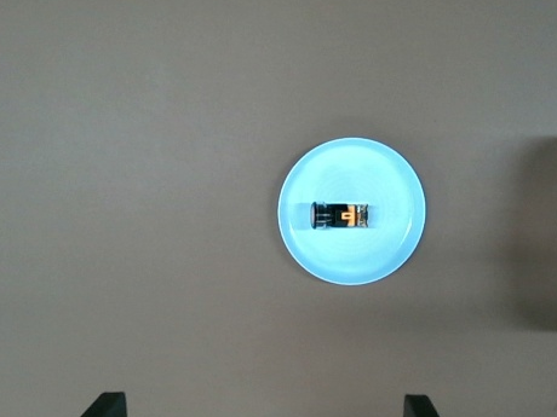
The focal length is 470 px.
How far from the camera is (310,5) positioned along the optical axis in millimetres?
604

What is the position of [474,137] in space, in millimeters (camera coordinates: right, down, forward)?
(252, -92, 603)

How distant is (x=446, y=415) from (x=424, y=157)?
35.1cm

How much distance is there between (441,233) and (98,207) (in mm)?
449

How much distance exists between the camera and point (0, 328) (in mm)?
627

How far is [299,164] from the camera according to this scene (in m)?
0.595

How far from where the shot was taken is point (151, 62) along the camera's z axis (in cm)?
61.2

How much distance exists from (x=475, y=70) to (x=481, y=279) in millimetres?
271

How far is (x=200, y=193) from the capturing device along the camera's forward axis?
2.017 ft

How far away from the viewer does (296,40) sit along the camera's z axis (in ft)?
1.989

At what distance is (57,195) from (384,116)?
1.426ft

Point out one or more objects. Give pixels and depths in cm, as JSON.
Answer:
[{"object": "plates", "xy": [351, 256], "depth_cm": 60.4}]

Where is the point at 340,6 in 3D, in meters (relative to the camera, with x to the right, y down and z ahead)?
(0.079, -0.253, 0.603)

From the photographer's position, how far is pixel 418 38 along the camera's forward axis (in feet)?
1.975

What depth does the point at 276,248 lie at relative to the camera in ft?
2.014
